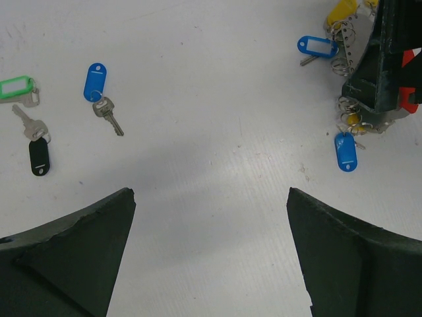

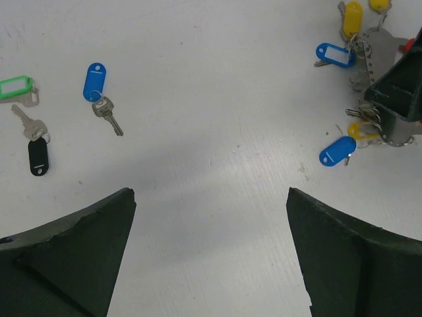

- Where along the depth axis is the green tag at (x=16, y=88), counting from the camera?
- Roughly 30.7 cm
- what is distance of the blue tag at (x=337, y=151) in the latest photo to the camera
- Roughly 30.9 cm
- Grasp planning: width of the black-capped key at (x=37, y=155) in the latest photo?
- Roughly 2.2 cm
